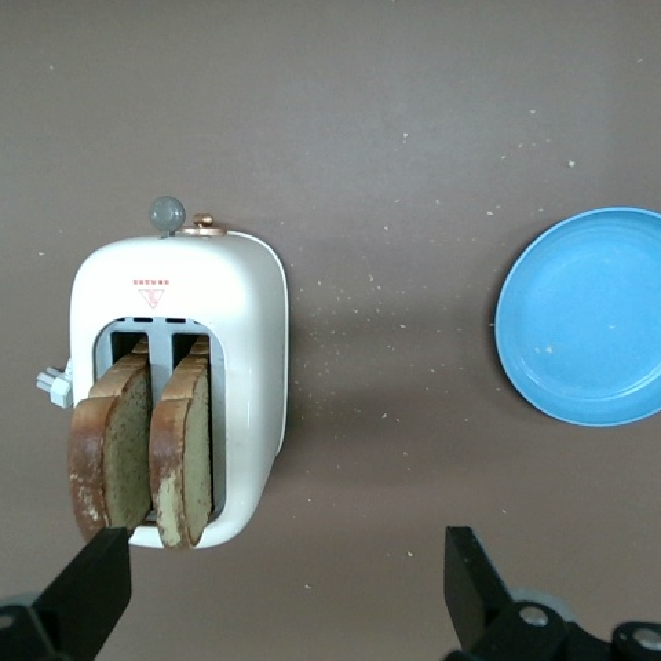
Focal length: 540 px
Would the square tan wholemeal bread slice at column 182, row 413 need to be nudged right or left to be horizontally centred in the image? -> Right
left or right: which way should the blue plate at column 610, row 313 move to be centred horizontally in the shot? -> Left
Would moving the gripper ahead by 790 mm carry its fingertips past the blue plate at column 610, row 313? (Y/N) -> Y
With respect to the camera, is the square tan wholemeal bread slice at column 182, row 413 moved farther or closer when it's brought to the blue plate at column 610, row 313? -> Farther
